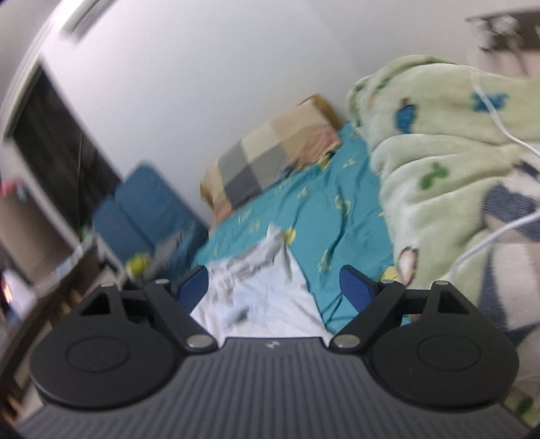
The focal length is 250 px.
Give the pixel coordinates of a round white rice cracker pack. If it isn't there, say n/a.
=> n/a
